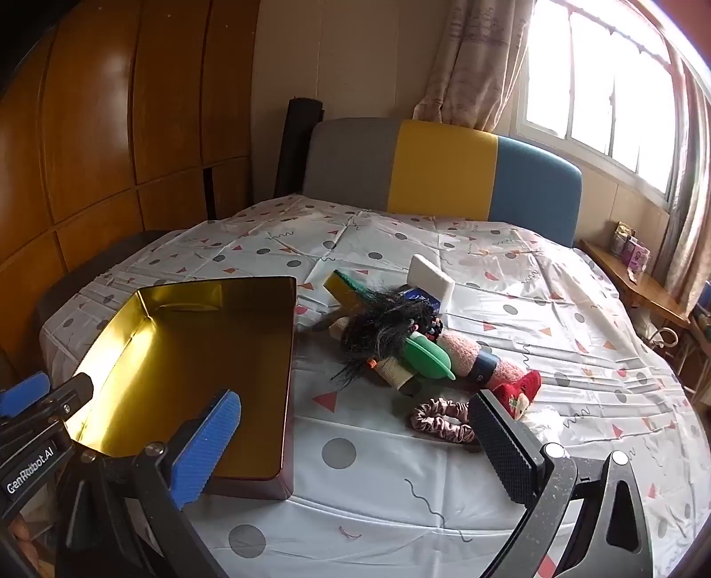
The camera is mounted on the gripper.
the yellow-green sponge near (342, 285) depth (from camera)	34.6 centimetres
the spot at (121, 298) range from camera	40.4 centimetres
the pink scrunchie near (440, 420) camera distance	24.3 centimetres
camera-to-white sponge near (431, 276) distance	40.9 centimetres
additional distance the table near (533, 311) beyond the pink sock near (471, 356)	14.2 centimetres
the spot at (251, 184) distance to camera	141.3 centimetres
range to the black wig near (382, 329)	24.8 centimetres
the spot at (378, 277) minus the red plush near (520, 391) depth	24.6 centimetres
